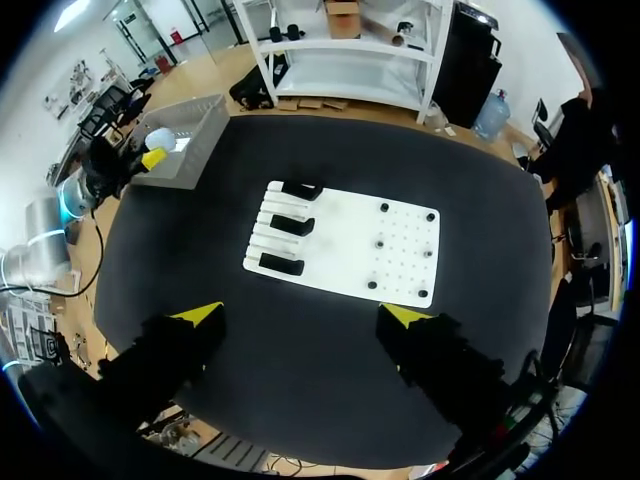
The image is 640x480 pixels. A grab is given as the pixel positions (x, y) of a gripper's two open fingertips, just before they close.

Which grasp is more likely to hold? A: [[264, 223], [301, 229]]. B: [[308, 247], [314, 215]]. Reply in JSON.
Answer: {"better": "B", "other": "finger_hits_object"}

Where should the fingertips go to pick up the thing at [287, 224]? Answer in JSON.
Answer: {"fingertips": [[291, 241], [297, 215]]}

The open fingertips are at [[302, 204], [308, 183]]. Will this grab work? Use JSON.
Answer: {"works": true}

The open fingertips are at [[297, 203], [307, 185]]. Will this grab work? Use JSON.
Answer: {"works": true}

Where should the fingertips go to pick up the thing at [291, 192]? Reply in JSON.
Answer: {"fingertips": [[300, 205], [307, 182]]}

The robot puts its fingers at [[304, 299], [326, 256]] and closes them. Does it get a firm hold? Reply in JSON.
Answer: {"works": false, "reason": "slips"}

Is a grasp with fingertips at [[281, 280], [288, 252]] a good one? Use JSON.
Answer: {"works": true}

